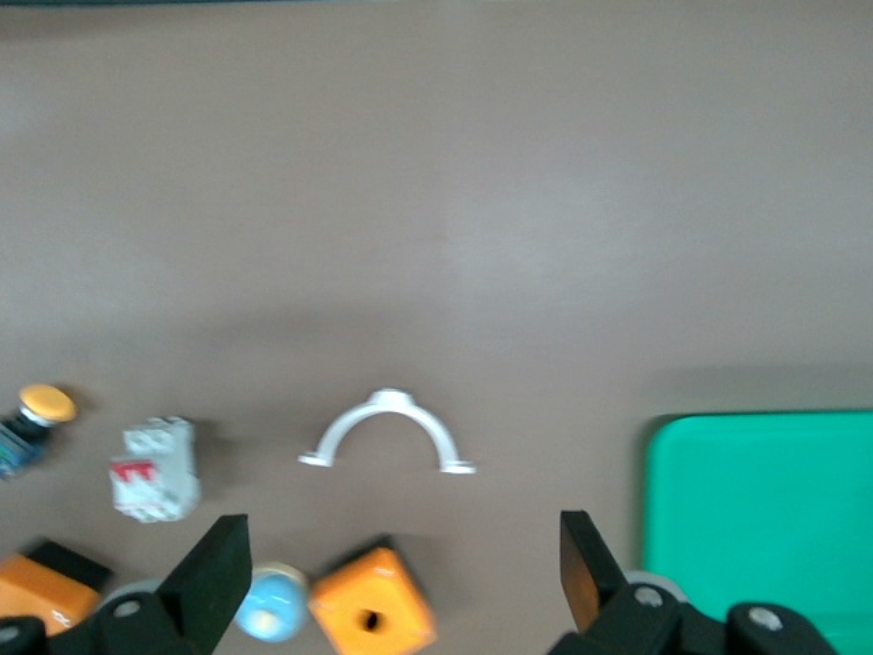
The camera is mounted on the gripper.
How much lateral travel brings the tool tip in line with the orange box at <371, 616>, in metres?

About 0.046 metres left.

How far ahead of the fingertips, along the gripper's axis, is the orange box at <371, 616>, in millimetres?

273 millimetres in the pointing direction.

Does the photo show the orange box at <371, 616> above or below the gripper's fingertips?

The orange box at <371, 616> appears below the gripper's fingertips in the photo.

